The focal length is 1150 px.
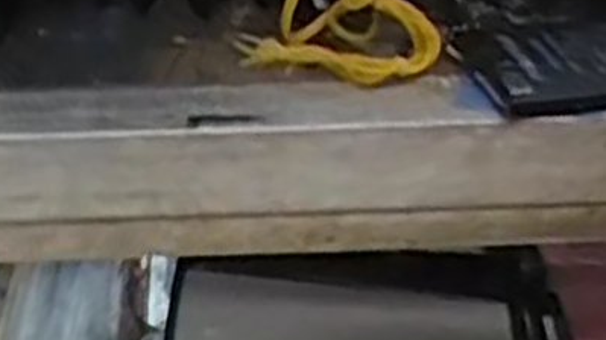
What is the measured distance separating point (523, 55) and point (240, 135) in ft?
0.247

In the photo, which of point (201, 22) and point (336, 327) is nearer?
point (201, 22)

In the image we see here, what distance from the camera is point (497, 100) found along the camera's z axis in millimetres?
286

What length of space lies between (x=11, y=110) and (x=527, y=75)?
0.432ft

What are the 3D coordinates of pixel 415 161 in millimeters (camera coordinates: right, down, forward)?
(28, -2, 291)

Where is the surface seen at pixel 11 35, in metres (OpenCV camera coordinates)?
(-0.085, -0.039, 0.336)

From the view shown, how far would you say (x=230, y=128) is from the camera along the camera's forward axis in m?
0.284

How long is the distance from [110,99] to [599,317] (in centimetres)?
36.6

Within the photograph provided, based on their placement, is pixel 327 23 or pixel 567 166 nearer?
pixel 567 166

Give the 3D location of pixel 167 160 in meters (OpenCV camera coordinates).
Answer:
(-0.034, -0.002, 0.288)

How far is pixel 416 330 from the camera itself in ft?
1.841

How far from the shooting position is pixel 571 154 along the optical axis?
0.291 meters

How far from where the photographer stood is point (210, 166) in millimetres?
289

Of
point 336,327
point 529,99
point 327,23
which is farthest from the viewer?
point 336,327

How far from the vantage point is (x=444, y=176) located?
0.962 feet

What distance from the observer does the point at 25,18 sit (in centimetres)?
33.7

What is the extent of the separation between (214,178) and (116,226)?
0.031 metres

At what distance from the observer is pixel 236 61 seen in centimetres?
31.3

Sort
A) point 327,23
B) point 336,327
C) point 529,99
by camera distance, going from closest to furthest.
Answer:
point 529,99, point 327,23, point 336,327

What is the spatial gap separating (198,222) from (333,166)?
0.039 metres

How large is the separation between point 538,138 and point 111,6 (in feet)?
0.434

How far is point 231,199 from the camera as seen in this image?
29.5 centimetres

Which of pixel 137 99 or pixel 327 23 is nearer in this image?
pixel 137 99
